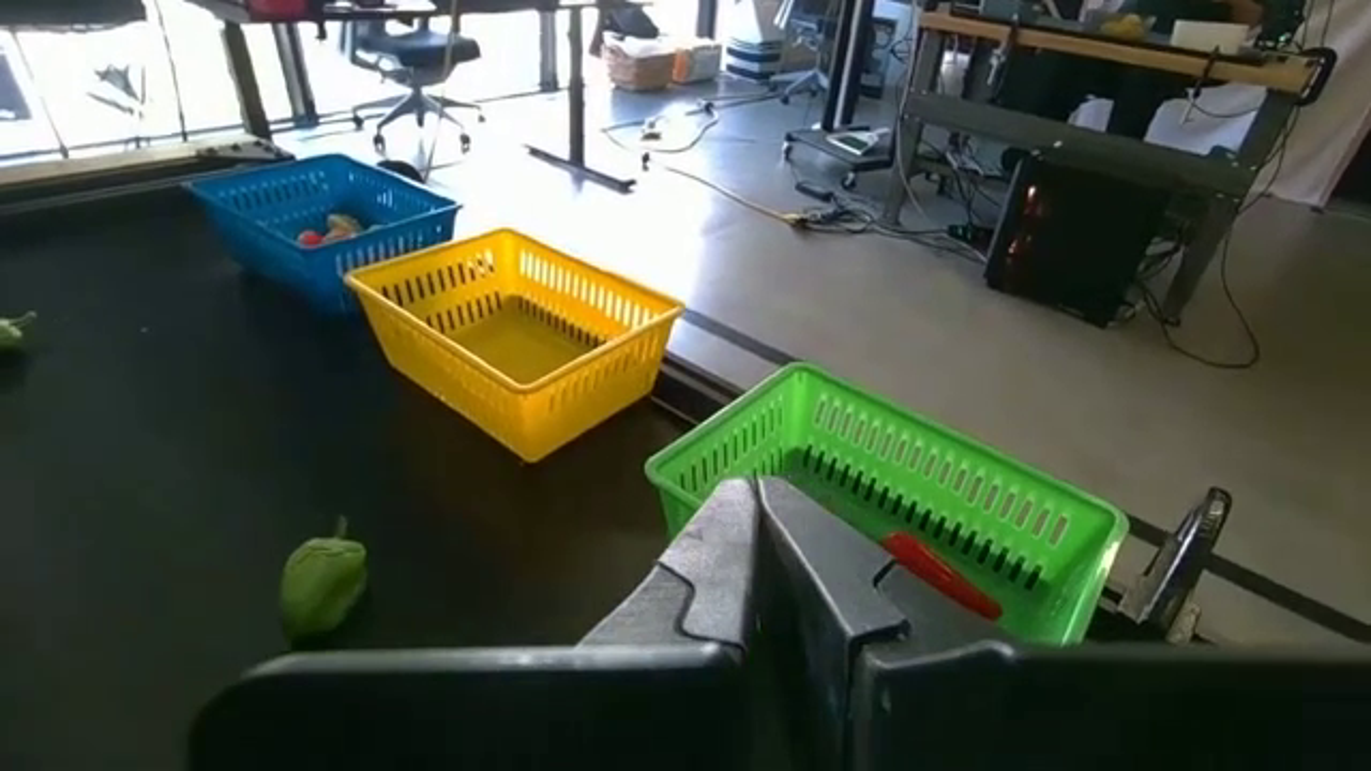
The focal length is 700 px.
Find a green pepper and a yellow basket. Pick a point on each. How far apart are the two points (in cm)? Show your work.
Green pepper: pixel (326, 566), depth ≈ 25.5 cm
Yellow basket: pixel (525, 335), depth ≈ 42.9 cm
Offset in the image plane ≈ 10.3 cm
Depth offset = 42.9 − 25.5 = 17.4 cm
Total distance = √(offset in the image plane² + depth offset²) = √(10.3² + 17.4²) = 20.2 cm
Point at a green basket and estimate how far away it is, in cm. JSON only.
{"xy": [896, 472], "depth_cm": 31.3}
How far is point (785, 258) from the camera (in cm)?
268.2
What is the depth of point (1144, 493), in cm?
170.5
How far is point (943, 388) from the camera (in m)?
2.023
